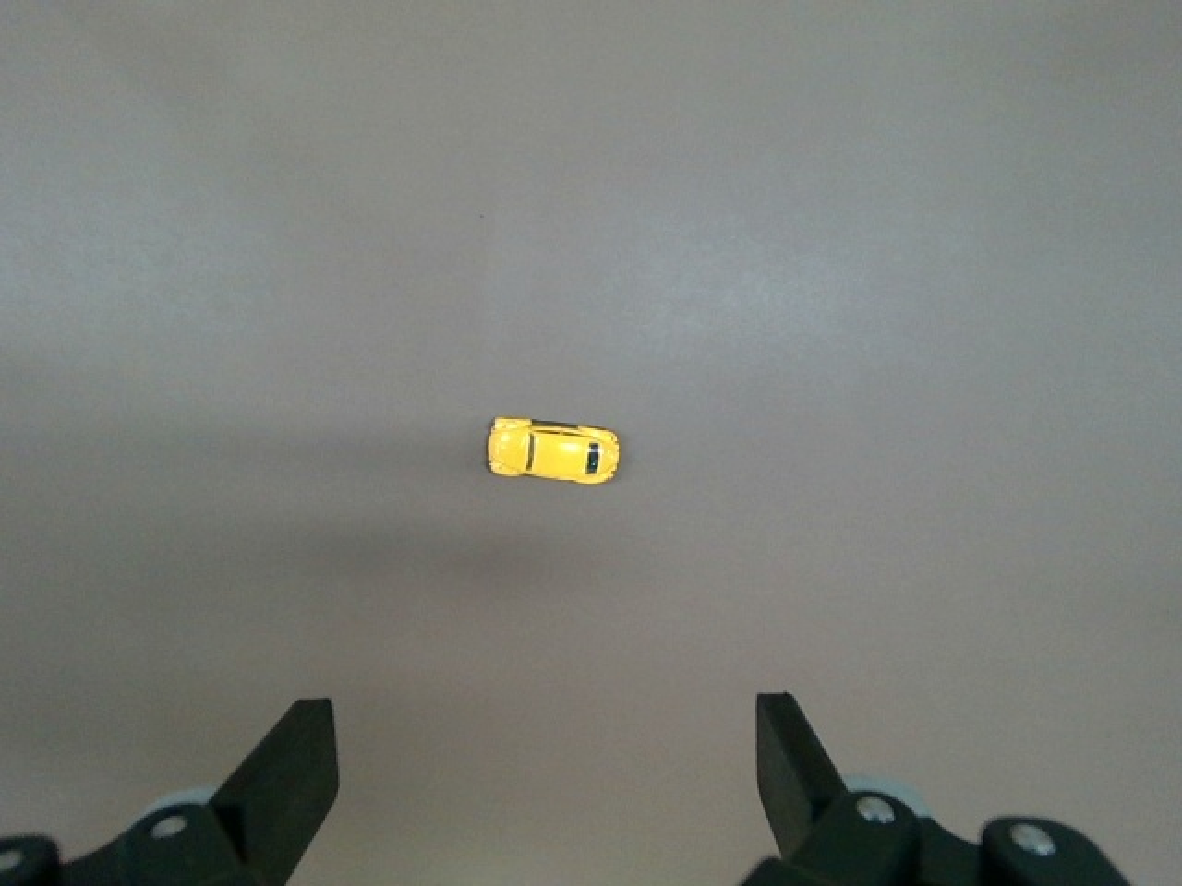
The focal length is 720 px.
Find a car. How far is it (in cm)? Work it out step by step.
Pixel: (551, 451)
Edge pixels: (488, 444), (619, 457)
Span in the image = √((619 − 488)² + (457 − 444)²) = 132 px
Physical span ≈ 10.3 cm
Depth = focal length × physical span ÷ span in the image = 720 × 10.3 ÷ 132 = 56.2 cm
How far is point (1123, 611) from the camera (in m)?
0.599
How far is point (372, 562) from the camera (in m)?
0.616
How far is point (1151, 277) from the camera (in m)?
0.563
